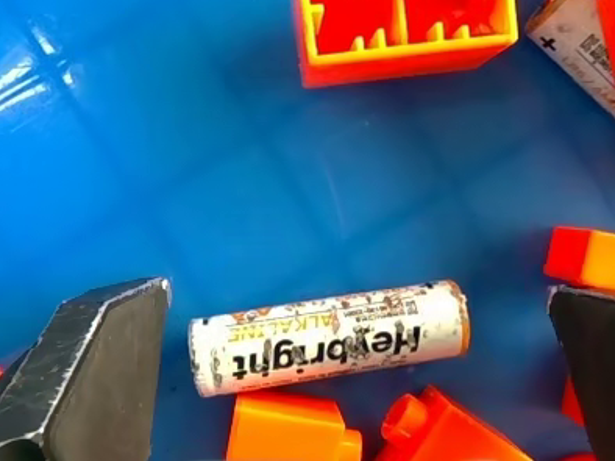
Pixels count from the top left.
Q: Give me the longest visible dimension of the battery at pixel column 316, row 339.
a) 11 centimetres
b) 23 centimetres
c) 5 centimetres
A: c) 5 centimetres
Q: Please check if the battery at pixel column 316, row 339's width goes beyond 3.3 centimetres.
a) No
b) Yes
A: a) No
